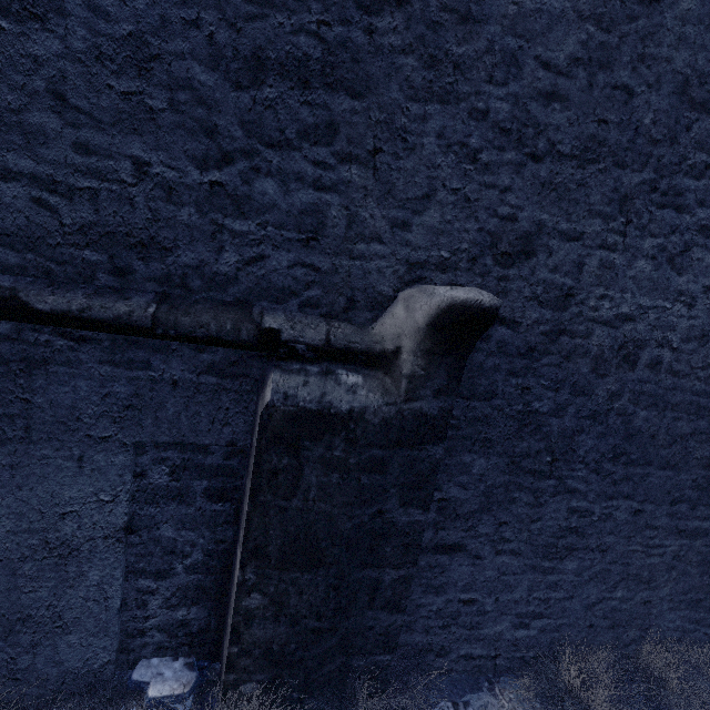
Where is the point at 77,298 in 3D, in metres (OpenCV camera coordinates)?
(-1.47, -0.30, 1.87)

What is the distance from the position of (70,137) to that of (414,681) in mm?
4270

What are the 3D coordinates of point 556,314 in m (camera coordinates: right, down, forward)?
(1.48, -0.30, 2.62)

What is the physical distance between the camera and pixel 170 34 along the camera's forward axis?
1811mm

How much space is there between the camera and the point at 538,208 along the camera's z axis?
7.93ft

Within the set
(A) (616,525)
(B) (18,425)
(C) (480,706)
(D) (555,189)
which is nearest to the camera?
(B) (18,425)

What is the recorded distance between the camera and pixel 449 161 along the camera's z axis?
2.25 metres

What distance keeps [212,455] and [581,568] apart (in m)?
3.35

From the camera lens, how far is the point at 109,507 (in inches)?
88.4

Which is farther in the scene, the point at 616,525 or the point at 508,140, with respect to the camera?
the point at 616,525

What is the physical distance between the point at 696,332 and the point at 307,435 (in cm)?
321

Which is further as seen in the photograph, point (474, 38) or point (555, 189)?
point (555, 189)

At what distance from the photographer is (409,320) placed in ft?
7.20

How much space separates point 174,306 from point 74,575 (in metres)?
1.86

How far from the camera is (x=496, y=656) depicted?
3201mm

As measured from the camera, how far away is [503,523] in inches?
115

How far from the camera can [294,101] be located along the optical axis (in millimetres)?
2027

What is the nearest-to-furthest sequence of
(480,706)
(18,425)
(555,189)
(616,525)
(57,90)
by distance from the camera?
1. (57,90)
2. (18,425)
3. (555,189)
4. (480,706)
5. (616,525)

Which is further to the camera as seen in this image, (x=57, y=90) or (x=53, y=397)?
(x=53, y=397)

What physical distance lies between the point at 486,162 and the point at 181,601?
12.1 feet

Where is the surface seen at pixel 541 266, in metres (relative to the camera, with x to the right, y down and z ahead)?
(1.32, -0.62, 2.51)

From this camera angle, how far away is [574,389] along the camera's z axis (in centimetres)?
279

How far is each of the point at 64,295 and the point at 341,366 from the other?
1.55 metres
